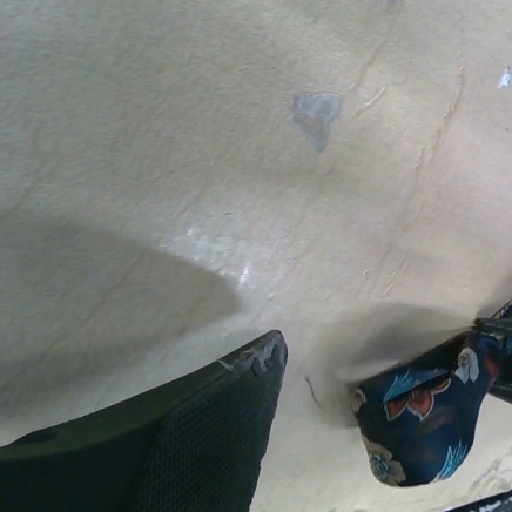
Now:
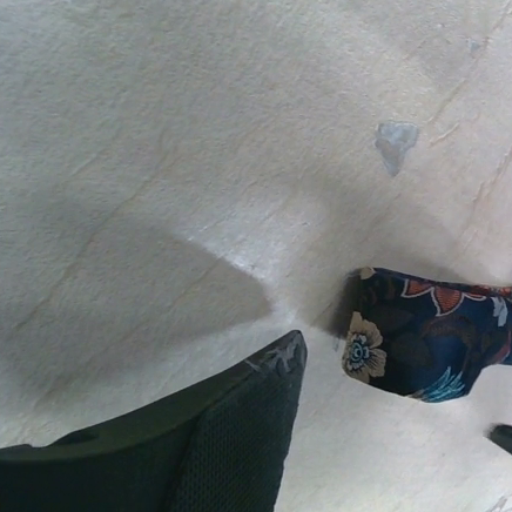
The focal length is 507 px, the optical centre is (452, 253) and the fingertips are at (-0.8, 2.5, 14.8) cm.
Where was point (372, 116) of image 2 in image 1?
[284, 90]
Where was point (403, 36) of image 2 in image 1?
out of view
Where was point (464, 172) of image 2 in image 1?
[400, 138]
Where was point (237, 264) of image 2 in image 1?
[158, 265]
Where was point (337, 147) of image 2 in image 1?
[249, 127]
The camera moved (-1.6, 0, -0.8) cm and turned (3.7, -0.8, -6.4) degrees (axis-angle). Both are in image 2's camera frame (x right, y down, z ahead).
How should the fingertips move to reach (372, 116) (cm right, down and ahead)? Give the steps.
In image 1: (284, 90)
Lens distortion: small
Without the rotation = (284, 90) rotated by (-3.7, 0.8, 6.4) degrees = (312, 109)
Disparity in x = 312 - 372 = -60 px
Pixels from centre = 312 - 452 = -140 px
Depth = (focal length · move right - pixels from centre · move ahead) / disparity = (507 · (-1.6) - (-140) · (-0.8)) / (-60) = (-811.2 - 112) / (-60) = -923.2 / (-60) = 15.4 cm
Right of the camera = (x - centre x) · depth / focal length = (372 - 452) · 15.4 / 507 = -2.4 cm
Down from the camera = (y - centre y) · depth / focal length = (116 - 253) · 15.4 / 507 = -4.2 cm
Offset = (right, down, depth) - fingertips = (-2.4, -4.2, 15.4) - (-0.8, 2.5, 14.8) = (-1.6, -6.7, 0.6) cm
Between the fingers? no
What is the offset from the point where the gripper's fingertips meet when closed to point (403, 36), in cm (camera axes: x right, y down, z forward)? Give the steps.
In image 1: out of view, so can't triangulate
Depth ≈ 14.7 cm
Right of the camera = (x - centre x) · depth / focal length = (403 - 452) · 14.7 / 507 = -1.4 cm
Down from the camera = (y - centre y) · depth / focal length = (36 - 253) · 14.7 / 507 = -6.3 cm
Offset = (right, down, depth) - fingertips = (-1.4, -6.3, 14.7) - (-0.8, 2.5, 14.8) = (-0.6, -8.8, -0.1) cm
Between the fingers? no
